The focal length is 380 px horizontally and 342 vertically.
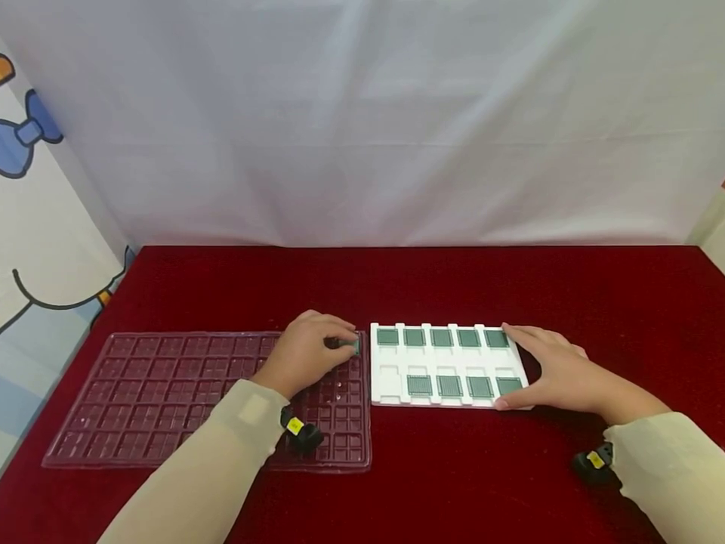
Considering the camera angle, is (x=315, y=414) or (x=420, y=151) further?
(x=420, y=151)

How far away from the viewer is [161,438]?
458 mm

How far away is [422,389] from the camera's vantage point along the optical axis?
0.501 m

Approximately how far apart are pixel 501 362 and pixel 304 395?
0.268m

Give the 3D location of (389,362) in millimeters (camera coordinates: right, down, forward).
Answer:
(37, 137, 529)

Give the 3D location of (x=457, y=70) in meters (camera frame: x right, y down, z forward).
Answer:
(0.114, -0.271, 0.476)

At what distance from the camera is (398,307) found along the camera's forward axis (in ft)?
1.946

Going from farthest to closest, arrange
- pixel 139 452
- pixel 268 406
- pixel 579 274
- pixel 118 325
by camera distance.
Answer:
pixel 579 274 → pixel 118 325 → pixel 139 452 → pixel 268 406

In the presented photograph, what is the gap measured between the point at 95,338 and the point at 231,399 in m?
0.323

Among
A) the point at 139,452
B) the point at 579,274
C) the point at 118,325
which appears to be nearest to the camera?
the point at 139,452

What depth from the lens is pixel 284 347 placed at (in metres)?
0.460

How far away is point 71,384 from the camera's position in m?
0.508

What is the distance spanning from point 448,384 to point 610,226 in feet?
1.395

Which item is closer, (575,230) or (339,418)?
(339,418)

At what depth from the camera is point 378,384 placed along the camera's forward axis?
505 millimetres

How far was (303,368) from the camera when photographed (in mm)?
447

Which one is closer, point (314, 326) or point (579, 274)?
point (314, 326)

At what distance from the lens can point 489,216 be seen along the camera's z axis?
645mm

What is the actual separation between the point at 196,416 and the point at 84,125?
0.479 m

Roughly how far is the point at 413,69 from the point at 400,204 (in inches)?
8.39

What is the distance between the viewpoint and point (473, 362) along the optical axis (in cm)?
53.1

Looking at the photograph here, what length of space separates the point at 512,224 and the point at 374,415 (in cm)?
41.0

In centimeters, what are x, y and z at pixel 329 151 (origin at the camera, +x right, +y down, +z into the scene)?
(-4.7, -19.1, 55.0)
